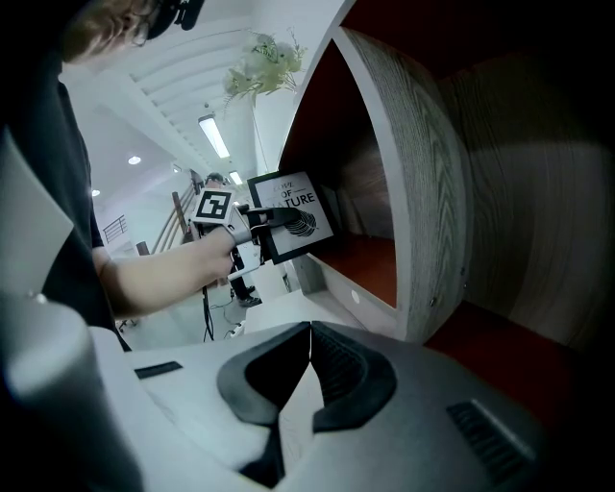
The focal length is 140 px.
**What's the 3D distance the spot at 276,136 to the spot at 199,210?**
83.5cm

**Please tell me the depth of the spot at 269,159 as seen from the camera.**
119.0cm

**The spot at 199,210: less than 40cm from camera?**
yes

